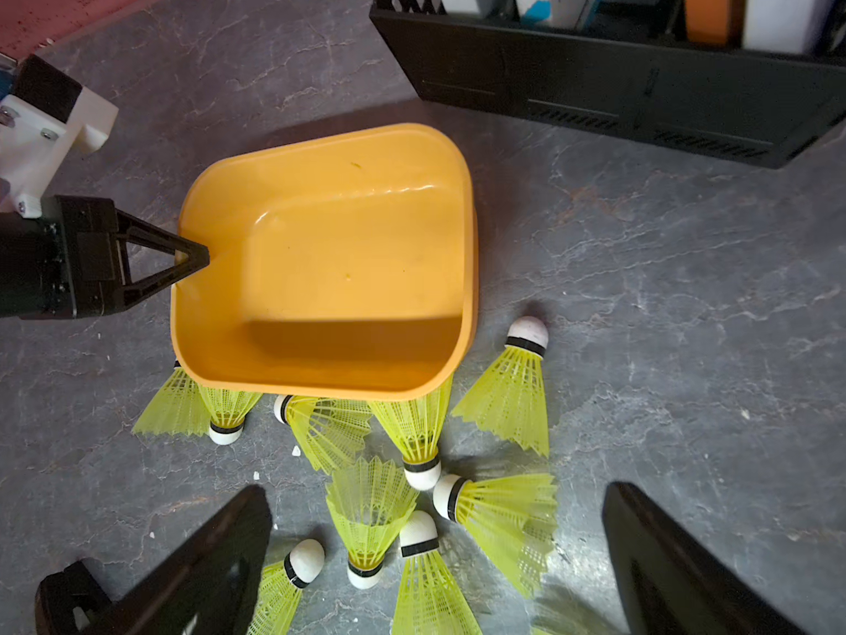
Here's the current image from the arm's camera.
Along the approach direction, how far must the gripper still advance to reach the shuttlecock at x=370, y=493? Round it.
About 12 centimetres
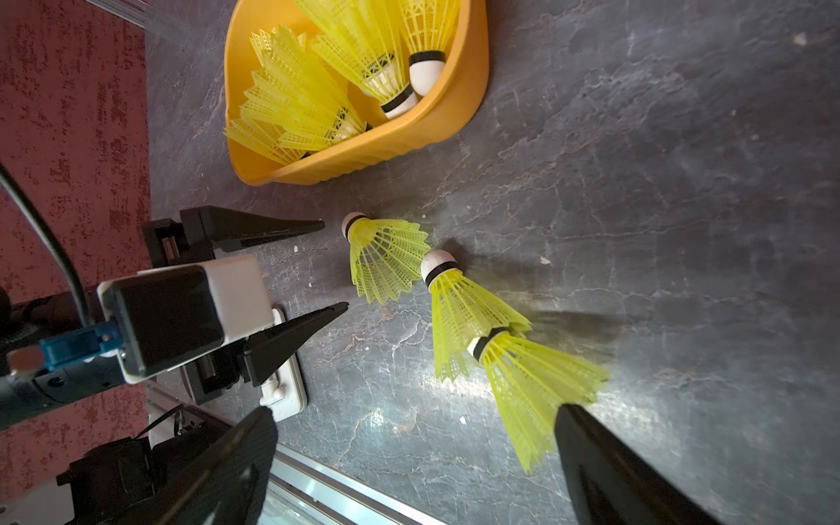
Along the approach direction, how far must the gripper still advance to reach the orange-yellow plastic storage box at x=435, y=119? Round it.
About 13 centimetres
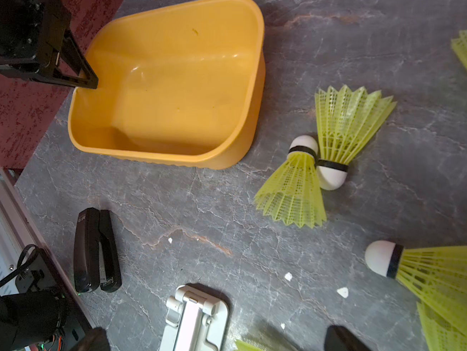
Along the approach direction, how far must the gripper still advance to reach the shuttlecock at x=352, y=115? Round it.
About 16 centimetres
